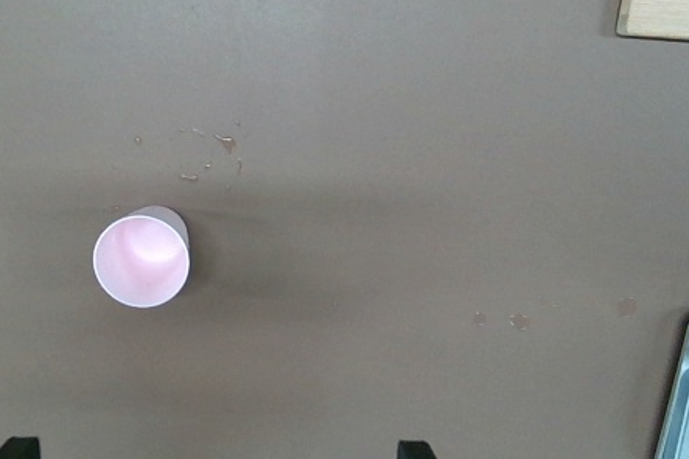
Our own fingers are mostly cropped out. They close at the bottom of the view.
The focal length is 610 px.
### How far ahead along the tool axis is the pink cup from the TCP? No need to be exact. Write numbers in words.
fifteen inches

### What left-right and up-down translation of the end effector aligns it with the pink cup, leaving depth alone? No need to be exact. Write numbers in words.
four inches left and zero inches up

